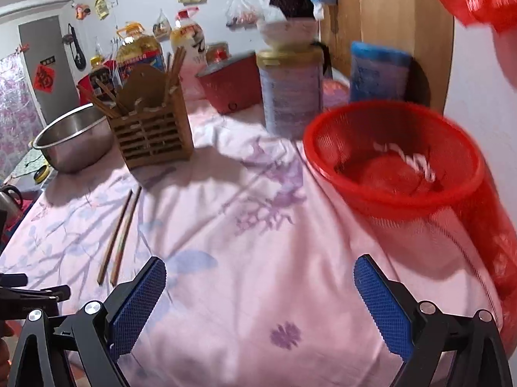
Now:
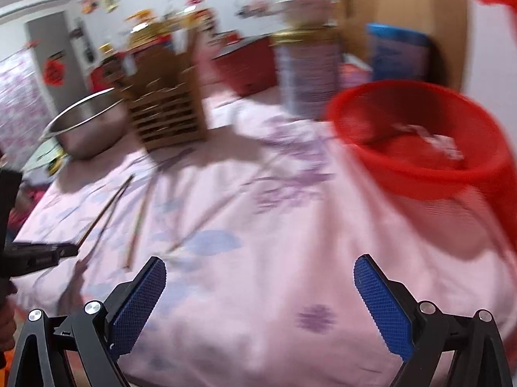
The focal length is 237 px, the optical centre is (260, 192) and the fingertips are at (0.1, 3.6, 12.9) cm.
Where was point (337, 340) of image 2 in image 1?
[304, 355]
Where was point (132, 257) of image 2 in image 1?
[118, 273]
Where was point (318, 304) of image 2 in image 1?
[287, 322]
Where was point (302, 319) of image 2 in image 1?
[271, 336]
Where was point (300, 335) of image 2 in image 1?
[270, 349]
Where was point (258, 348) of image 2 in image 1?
[232, 360]
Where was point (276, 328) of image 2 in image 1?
[249, 343]
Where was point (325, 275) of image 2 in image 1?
[295, 296]
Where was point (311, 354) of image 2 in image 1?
[281, 367]
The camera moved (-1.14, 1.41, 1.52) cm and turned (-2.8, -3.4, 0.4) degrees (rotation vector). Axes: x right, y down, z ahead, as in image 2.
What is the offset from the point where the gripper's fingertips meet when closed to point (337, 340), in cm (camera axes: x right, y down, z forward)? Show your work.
In image 1: (304, 355)
Lens distortion: too large to triangulate
Depth ~ 15.0 cm
Right of the camera ~ 6.0 cm
Down from the camera ~ 11.5 cm
Offset = (right, down, depth) - fingertips = (6.0, 11.5, 15.0) - (0.1, 3.6, 12.9) = (5.9, 7.9, 2.1) cm
Between the fingers? no
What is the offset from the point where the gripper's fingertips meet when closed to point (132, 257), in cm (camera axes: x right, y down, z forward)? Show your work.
In image 1: (118, 273)
Lens distortion: too large to triangulate
Depth ~ 25.4 cm
Right of the camera ~ -15.9 cm
Down from the camera ~ 8.0 cm
Offset = (right, down, depth) - fingertips = (-15.9, 8.0, 25.4) - (0.1, 3.6, 12.9) = (-16.0, 4.4, 12.5) cm
Between the fingers? no
